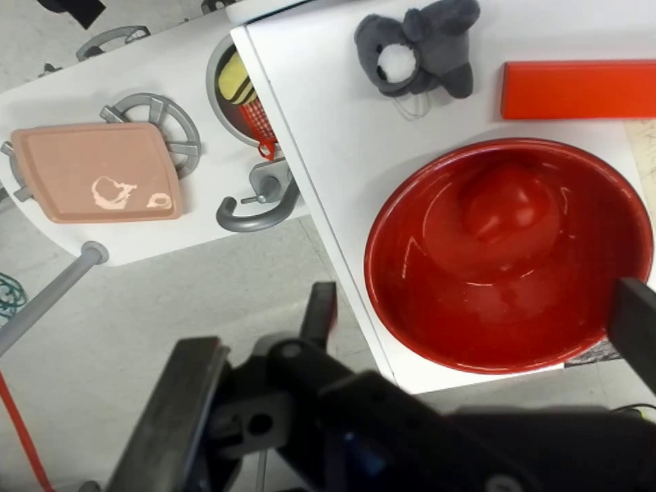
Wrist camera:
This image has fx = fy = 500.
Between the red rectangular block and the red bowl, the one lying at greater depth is the red bowl.
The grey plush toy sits 24 cm from the camera.
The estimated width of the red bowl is 16 cm.
